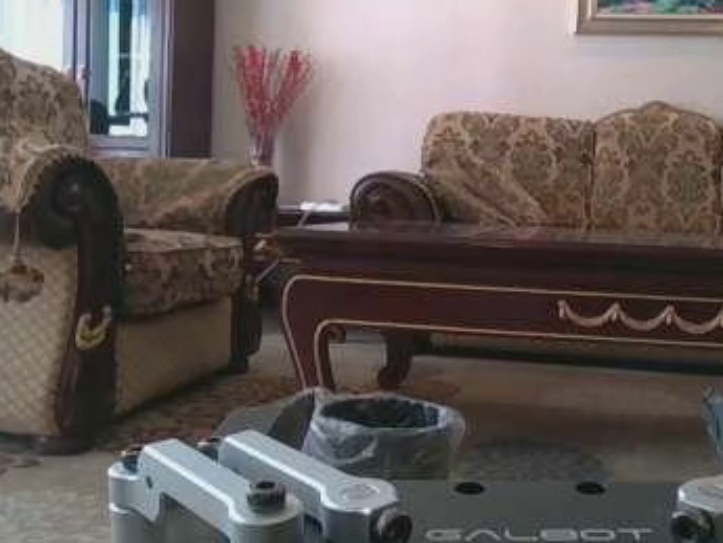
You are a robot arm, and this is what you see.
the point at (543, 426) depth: 7.0 feet
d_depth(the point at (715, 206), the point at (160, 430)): 3.8 feet
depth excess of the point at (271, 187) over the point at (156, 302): 1.8 feet
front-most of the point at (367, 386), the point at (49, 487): the point at (49, 487)
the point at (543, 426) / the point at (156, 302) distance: 3.4 feet
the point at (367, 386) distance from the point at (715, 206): 5.6 feet
